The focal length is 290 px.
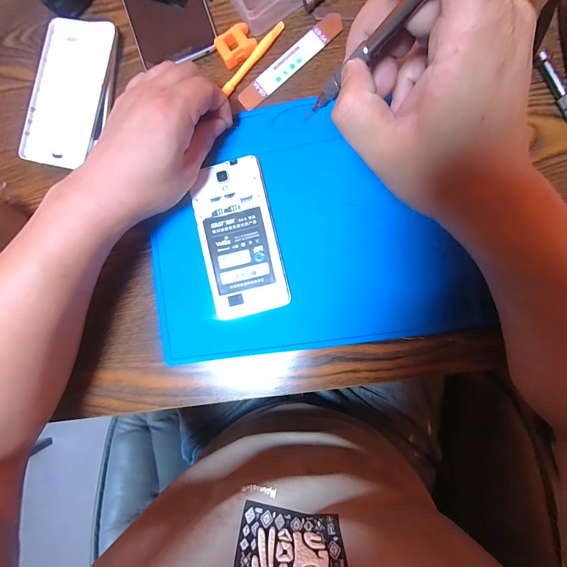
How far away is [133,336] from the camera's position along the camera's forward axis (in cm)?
28.6

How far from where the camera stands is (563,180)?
0.25 meters

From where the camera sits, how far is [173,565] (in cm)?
20.7

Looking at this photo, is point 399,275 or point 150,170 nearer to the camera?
point 150,170

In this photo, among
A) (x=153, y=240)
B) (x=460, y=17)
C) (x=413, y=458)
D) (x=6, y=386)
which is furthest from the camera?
(x=413, y=458)

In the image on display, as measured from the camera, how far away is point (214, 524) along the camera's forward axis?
0.24m

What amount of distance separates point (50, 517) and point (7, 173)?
1.37m

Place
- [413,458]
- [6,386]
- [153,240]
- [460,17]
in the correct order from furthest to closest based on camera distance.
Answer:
[413,458] → [153,240] → [6,386] → [460,17]

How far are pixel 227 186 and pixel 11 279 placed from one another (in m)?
0.17

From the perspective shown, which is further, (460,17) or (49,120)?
(49,120)

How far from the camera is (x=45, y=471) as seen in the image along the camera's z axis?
42.61 inches

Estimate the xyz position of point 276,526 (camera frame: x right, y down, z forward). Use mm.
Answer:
(-7, 220, 260)

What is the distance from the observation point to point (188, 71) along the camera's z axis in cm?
22.9

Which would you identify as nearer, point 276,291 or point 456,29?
point 456,29

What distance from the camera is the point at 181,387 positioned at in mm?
281

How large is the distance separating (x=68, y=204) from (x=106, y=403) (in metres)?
0.19

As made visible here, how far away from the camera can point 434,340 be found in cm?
25.4

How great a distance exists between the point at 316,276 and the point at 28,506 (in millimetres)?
1462

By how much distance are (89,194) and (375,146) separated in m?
0.20

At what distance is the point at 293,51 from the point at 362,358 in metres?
0.29

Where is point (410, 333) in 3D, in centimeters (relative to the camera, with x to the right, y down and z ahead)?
(11.3, 4.4, 25.5)

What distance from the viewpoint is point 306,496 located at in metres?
0.28

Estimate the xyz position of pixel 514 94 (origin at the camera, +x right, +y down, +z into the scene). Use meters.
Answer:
(0.101, -0.083, 0.126)
